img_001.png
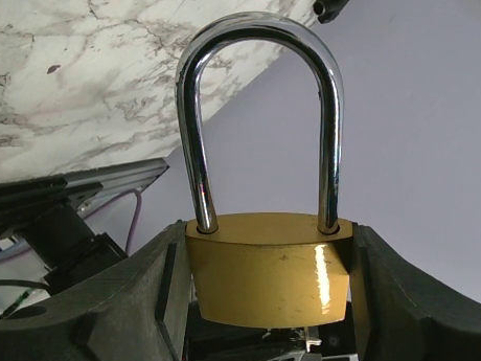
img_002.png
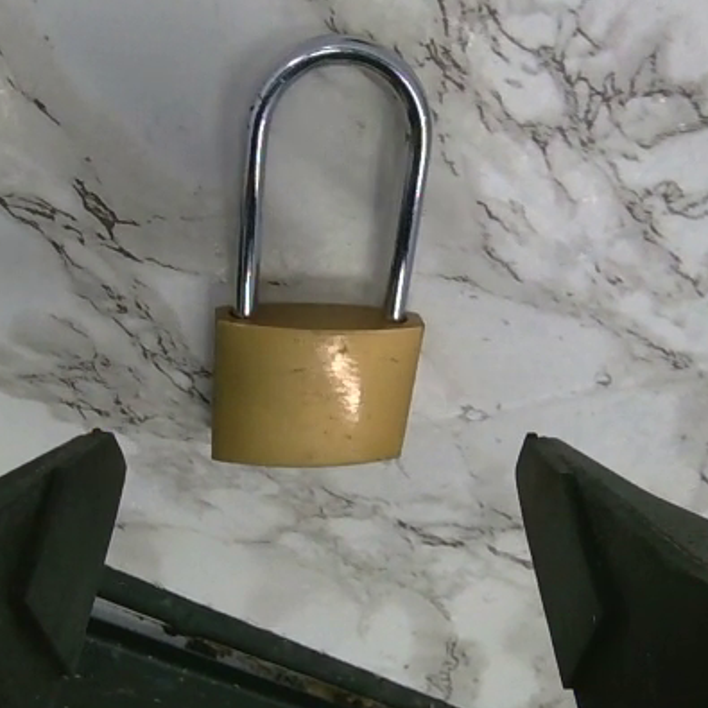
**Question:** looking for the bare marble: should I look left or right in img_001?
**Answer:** left

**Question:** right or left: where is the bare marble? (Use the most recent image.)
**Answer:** left

